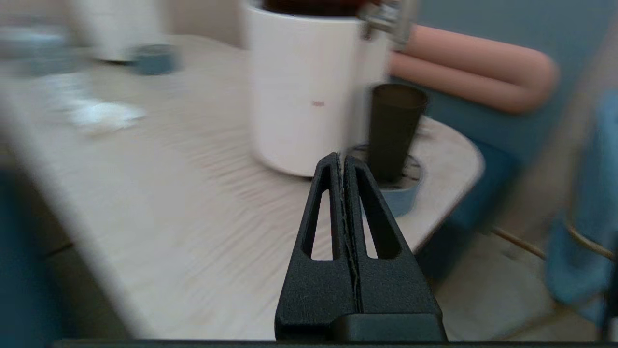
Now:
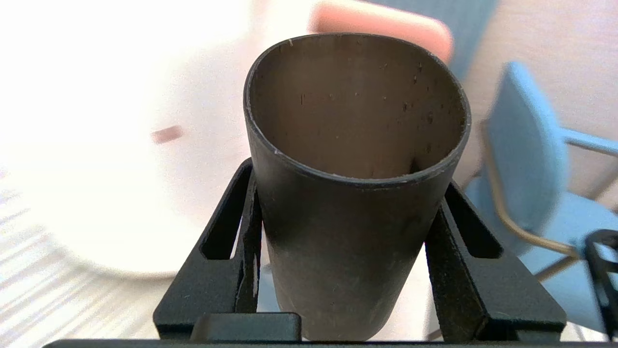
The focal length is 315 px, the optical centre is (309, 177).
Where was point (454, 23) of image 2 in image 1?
[558, 53]
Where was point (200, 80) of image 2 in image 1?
[330, 83]
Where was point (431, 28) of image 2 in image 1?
[531, 57]
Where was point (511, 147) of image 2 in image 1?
[587, 165]
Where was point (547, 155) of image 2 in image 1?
[608, 170]
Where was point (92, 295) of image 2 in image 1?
[264, 182]
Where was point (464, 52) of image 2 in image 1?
[568, 80]
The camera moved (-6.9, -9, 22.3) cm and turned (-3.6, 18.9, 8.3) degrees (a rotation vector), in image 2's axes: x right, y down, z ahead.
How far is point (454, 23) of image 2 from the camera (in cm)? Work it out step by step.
In image 1: (558, 53)
Lens distortion: small
Without the rotation = (558, 53) rotated by (3.6, -18.9, -8.3) degrees = (407, 29)
Shift in x = 407 − 454 = -47 px
Pixels from centre = 407 − 309 = 98 px
Depth = (focal length × move right − pixels from centre × move ahead) ÷ shift = (315 × (-6.9) − 98 × 22.3) ÷ (-47) = (-2173.5 − 2185.4) ÷ (-47) = -4358.9 ÷ (-47) = 92.7 cm
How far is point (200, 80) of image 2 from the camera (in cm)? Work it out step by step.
In image 1: (330, 83)
Lens distortion: small
Without the rotation = (330, 83) rotated by (3.6, -18.9, -8.3) degrees = (207, 62)
Shift in y = 62 − 80 = -18 px
Pixels from centre = 62 − 177 = -115 px
Depth = (focal length × move down − pixels from centre × move ahead) ÷ shift = (315 × (-9) − (-115) × 22.3) ÷ (-18) = (-2835 − (-2564.5)) ÷ (-18) = -270.5 ÷ (-18) = 15.0 cm
